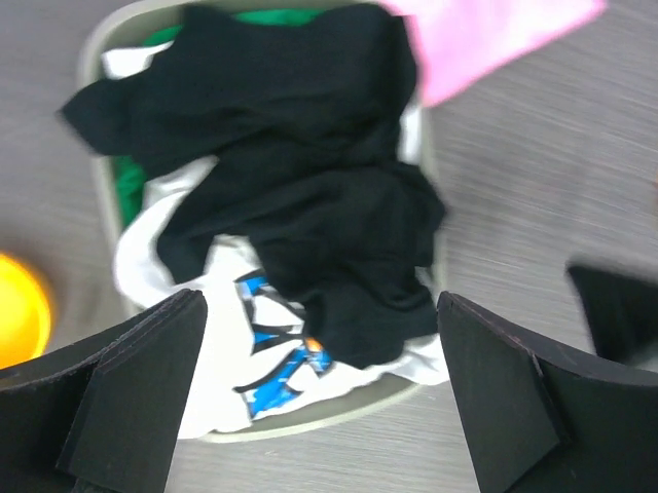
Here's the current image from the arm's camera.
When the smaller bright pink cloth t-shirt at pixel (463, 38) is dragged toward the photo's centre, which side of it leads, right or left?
Left
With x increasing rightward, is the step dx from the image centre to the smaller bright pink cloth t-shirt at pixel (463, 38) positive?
Yes
